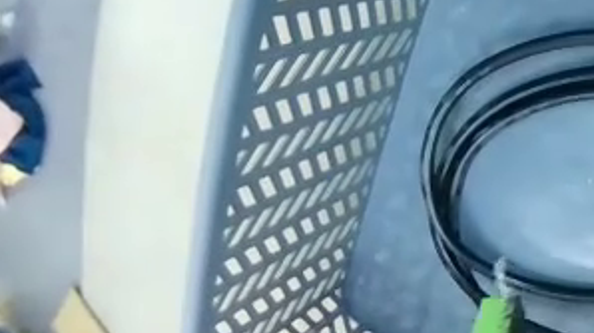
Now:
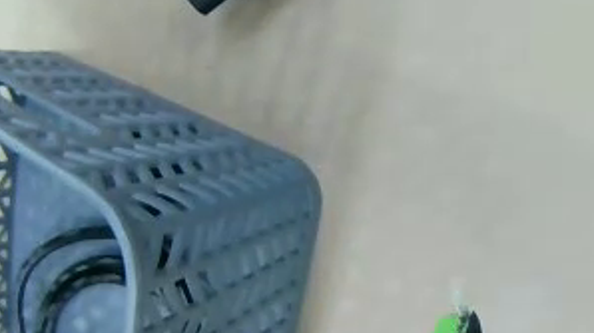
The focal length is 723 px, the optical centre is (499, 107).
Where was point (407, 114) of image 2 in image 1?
out of view
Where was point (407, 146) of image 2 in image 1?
out of view
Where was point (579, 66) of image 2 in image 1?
out of view
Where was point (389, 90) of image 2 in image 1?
out of view
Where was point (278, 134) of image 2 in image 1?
out of view
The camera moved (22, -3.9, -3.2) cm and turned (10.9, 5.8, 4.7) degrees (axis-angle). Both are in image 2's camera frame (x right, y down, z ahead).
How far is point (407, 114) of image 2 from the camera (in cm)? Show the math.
Match in image 1: out of view, so can't triangulate
Depth by eye: about 29.2 cm
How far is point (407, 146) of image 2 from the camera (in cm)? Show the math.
Match in image 1: out of view, so can't triangulate
Depth by eye: about 29.3 cm
